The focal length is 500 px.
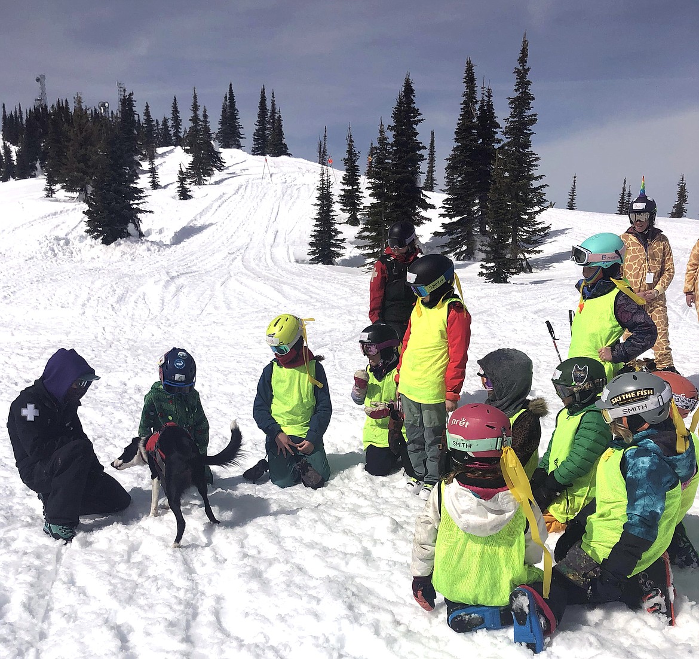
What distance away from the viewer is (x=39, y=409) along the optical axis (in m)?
3.54

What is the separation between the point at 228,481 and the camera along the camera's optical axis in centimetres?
473

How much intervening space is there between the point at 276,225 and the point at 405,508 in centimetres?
2940

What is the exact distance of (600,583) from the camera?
106 inches

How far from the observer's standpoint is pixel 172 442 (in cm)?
354

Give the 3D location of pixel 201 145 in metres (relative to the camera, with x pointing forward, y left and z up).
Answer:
(51.19, 15.24, 19.00)

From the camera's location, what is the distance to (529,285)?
1518cm

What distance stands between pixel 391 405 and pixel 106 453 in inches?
123

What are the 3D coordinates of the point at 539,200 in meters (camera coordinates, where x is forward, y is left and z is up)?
(21.88, -8.36, 5.70)

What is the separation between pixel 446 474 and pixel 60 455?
2.75m

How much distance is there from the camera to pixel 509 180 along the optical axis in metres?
22.1

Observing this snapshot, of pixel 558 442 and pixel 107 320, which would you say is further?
pixel 107 320

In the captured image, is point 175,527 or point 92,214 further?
point 92,214

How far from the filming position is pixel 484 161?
2575 cm

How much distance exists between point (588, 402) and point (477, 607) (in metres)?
1.45

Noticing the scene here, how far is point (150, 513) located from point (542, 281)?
54.0ft

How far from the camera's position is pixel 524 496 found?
237 centimetres

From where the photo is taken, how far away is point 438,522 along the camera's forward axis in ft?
8.49

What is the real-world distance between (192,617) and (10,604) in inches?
41.2

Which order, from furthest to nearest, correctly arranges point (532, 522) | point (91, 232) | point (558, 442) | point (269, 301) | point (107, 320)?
point (91, 232) > point (269, 301) > point (107, 320) > point (558, 442) > point (532, 522)

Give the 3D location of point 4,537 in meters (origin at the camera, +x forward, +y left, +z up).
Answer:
(3.47, 2.41, -1.46)

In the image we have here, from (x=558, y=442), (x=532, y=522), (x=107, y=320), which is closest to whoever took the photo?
(x=532, y=522)

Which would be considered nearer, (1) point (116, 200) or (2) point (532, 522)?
(2) point (532, 522)
